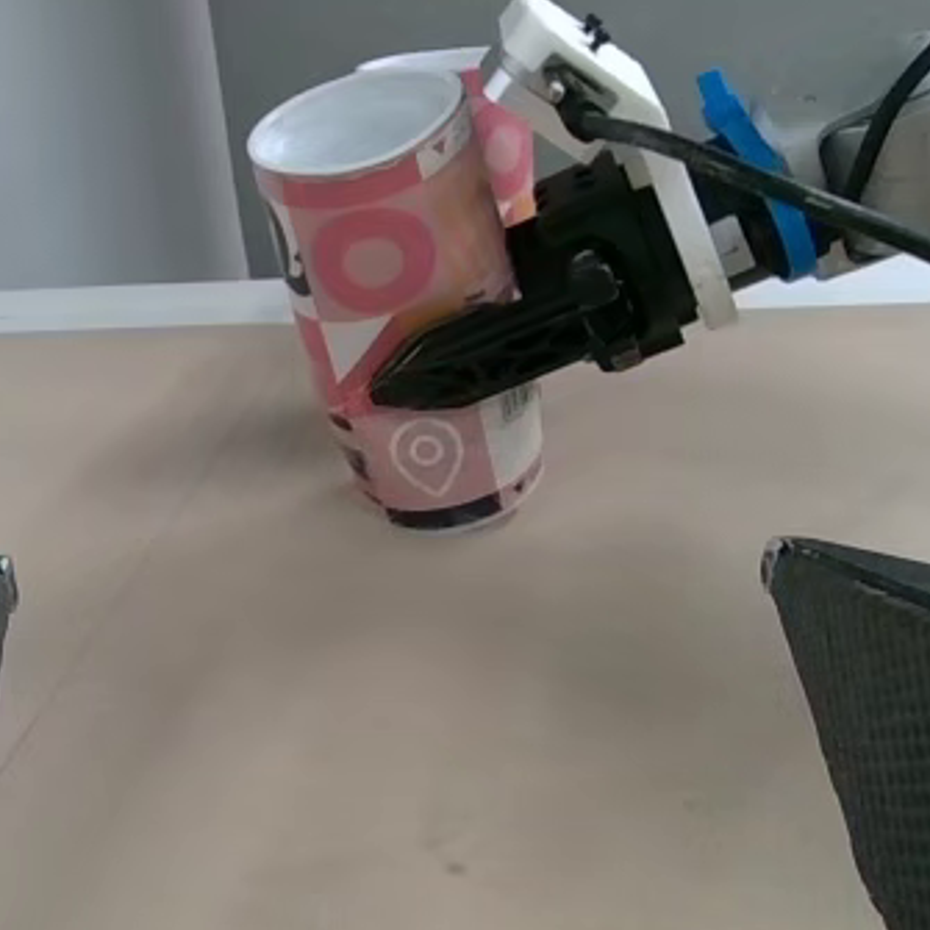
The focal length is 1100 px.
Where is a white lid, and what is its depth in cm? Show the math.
Location: (348, 126)
Edges: (253, 158), (461, 88)
Apparent size = √((461 − 253)² + (158 − 88)²) = 219 px
True size ≈ 6.5 cm
Depth = focal length × true size ÷ apparent size = 1100 × 6.5 ÷ 219 = 32.6 cm
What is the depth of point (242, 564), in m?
0.376
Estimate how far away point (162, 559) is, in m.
0.385
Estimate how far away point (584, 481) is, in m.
0.398
